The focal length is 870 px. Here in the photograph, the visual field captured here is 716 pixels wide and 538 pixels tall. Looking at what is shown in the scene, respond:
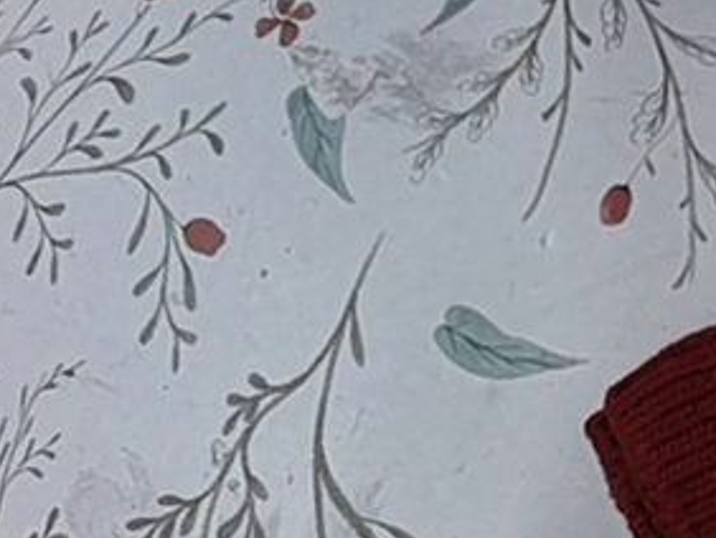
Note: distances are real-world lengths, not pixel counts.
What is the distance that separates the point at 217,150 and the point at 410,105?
0.04 meters

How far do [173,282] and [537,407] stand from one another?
0.08 m

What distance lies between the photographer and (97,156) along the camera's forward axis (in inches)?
7.99

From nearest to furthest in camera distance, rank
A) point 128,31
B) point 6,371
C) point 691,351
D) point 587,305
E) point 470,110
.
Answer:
point 691,351
point 587,305
point 470,110
point 6,371
point 128,31

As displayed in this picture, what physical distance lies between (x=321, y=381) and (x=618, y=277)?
0.187 ft

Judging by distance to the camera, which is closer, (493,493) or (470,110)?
(493,493)

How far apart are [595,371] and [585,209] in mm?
30

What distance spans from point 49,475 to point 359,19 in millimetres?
120

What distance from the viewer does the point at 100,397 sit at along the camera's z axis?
7.00 inches

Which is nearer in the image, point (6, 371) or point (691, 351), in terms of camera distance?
point (691, 351)

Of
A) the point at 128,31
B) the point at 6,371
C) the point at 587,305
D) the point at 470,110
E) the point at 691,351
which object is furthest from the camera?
the point at 128,31

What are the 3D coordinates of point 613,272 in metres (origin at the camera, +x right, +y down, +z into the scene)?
(0.044, 0.001, 0.146)

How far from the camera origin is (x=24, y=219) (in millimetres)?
205

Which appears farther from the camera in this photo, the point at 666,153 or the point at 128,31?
the point at 128,31

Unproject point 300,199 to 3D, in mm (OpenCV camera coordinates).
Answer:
(-12, -14, 176)

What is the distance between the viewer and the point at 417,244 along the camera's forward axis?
16.2cm

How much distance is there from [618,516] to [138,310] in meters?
0.11

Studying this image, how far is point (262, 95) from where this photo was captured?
0.622 ft

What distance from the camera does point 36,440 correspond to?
18.1cm

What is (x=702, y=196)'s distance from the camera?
144 millimetres

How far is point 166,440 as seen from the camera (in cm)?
16.8

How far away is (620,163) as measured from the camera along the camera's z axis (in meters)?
0.15

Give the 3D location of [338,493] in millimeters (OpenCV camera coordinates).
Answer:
(-4, 40, 151)
